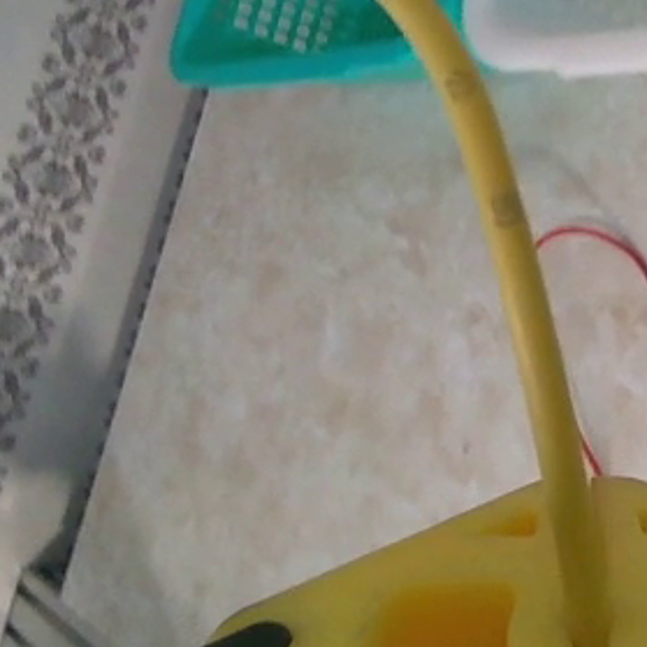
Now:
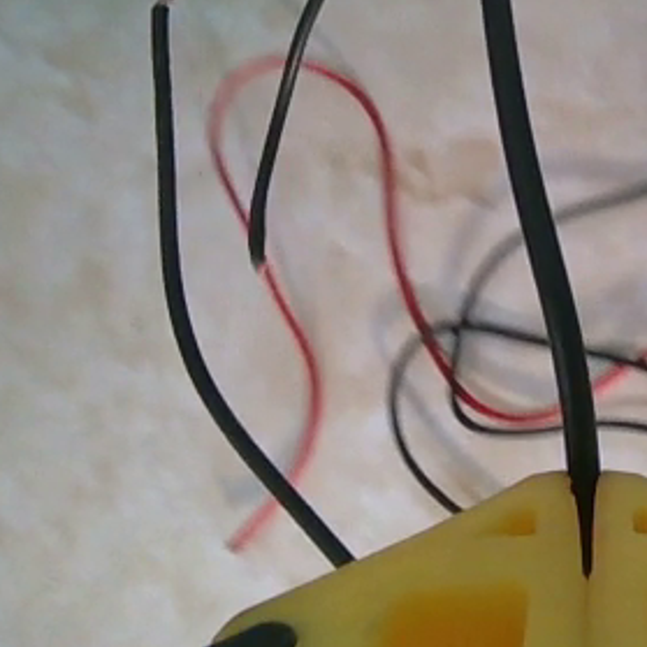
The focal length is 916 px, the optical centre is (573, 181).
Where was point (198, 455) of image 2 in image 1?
hidden
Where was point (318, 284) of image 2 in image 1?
[608, 418]
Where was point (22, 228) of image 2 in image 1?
[376, 364]
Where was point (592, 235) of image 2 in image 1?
out of view
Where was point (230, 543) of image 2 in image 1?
hidden
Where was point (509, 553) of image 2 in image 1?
on the gripper
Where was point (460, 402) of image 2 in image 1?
out of view
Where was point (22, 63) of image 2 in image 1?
[372, 230]
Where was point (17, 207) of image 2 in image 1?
[372, 347]
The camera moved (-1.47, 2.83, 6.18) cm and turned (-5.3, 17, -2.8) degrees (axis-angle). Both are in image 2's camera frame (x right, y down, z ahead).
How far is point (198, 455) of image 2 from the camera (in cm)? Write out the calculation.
Same point in image 1: hidden, so can't triangulate
Depth by eye: about 35.2 cm
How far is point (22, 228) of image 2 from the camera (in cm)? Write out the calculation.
Same point in image 1: (376, 364)
Lens distortion: too large to triangulate
Depth by eye: about 41.7 cm
